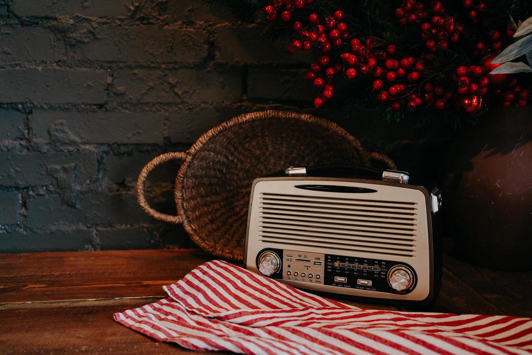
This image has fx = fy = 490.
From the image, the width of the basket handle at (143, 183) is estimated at 9.7 centimetres.
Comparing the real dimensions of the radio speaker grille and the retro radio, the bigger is the retro radio.
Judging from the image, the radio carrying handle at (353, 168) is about 16.2 centimetres long.
